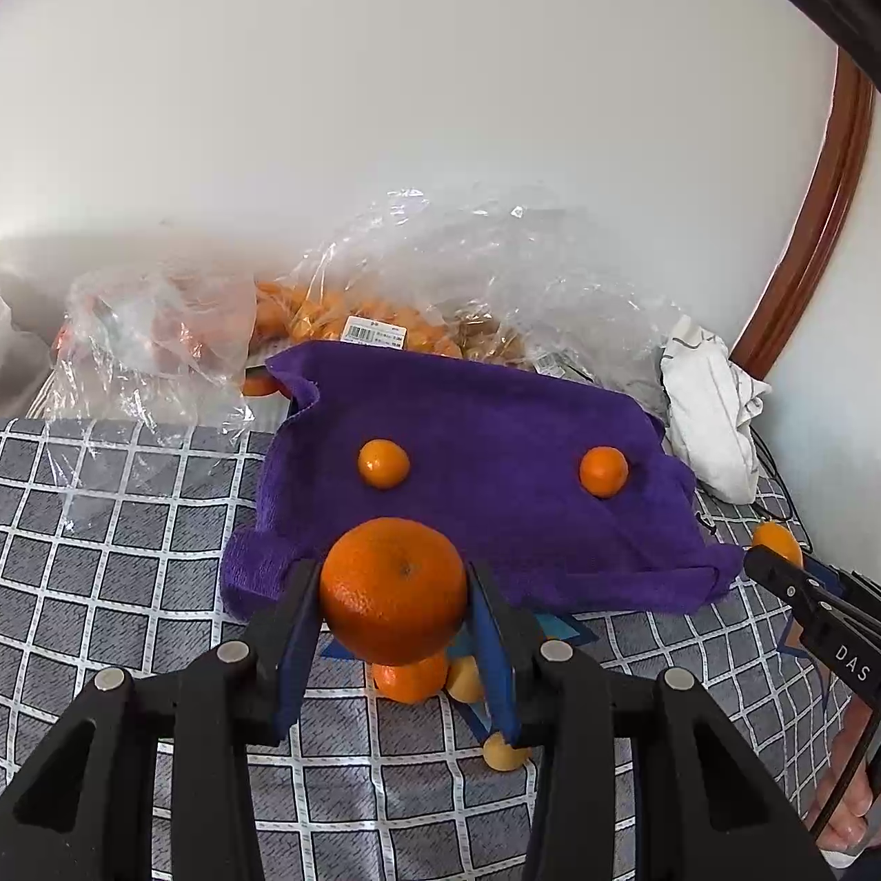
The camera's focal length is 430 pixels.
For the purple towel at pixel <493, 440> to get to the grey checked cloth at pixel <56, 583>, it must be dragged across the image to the left.
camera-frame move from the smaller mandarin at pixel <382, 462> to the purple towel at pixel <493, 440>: 9.0 centimeters to the right, 1.8 centimeters up and 7.0 centimeters forward
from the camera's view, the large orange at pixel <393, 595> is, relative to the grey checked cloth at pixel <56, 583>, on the right.
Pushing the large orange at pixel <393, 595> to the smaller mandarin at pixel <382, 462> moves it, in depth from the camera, farther
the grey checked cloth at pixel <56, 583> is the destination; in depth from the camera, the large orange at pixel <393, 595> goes farther
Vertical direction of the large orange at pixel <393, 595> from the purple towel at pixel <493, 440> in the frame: down
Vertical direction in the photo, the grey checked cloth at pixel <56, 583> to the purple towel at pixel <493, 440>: up.
